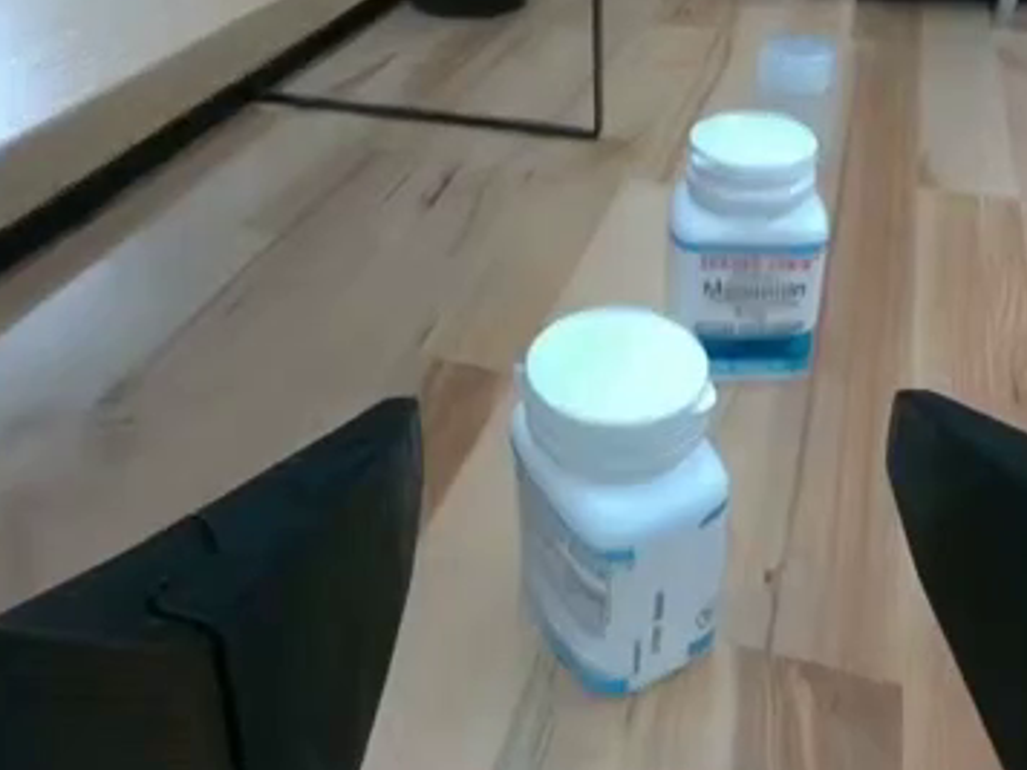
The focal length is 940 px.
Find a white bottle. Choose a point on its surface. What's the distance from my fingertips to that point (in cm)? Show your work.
Where the fingertips would meet: pixel (655, 439), depth ~ 11.0 cm
White bottle: pixel (621, 468), depth ~ 19.0 cm
Ahead = object depth - fingertip depth = 19.0 - 11.0 = 8.0 cm
Right of the fingertips ~ 0.1 cm
Down from the fingertips ~ 2.0 cm
Distance = sqrt(ahead**2 + right**2 + down**2) = sqrt(8.0**2 + 0.1**2 + 2.0**2) = 8.2 cm
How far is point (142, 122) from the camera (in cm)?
17.0
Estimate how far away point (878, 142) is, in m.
0.471
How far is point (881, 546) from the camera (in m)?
0.261
